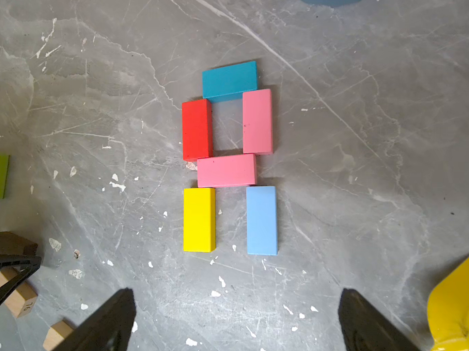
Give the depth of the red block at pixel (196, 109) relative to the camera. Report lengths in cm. Roughly 25 cm.
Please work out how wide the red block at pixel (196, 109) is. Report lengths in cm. roughly 3 cm
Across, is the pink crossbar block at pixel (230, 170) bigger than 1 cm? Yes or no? yes
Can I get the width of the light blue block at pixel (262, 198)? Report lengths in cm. I'd say 3 cm.
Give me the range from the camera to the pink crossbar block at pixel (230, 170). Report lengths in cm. Close to 23 cm.
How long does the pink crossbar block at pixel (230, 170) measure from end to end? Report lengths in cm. 6 cm, roughly.
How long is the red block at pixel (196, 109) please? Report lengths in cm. Maybe 6 cm.
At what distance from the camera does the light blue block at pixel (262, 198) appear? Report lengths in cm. I'd say 22 cm.
